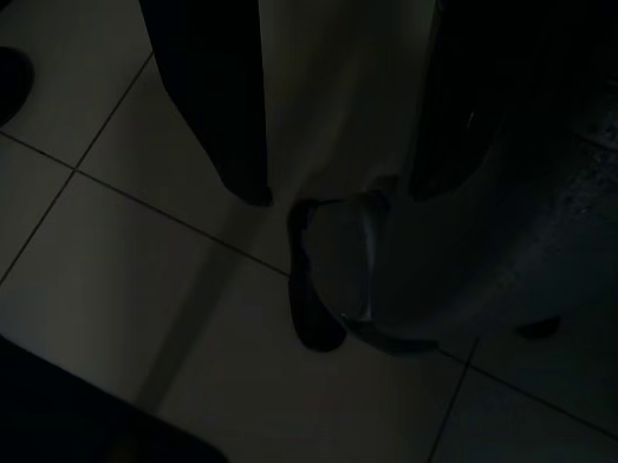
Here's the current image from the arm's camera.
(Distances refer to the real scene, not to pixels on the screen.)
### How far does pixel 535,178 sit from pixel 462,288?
7.2 centimeters

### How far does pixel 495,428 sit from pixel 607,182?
55.3 centimeters

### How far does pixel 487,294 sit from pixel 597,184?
7.7 centimeters

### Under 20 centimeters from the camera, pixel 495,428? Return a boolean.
False

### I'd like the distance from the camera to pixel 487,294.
17.6 centimeters

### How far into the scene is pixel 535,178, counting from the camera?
12.3 centimeters

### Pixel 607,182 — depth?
10.6 centimeters

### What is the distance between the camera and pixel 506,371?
58.6 centimeters

